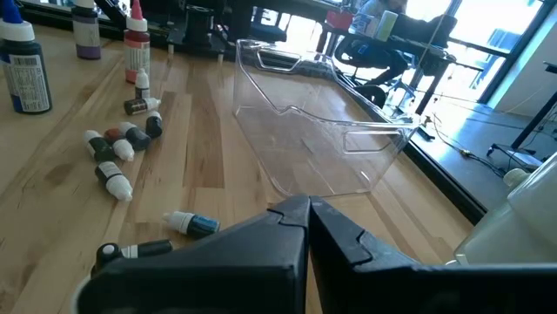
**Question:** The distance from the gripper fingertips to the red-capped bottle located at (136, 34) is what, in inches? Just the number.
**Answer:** 17

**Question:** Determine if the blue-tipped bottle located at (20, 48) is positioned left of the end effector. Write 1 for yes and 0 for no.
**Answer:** 1

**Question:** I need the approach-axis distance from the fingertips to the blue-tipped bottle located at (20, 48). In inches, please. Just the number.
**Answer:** 8

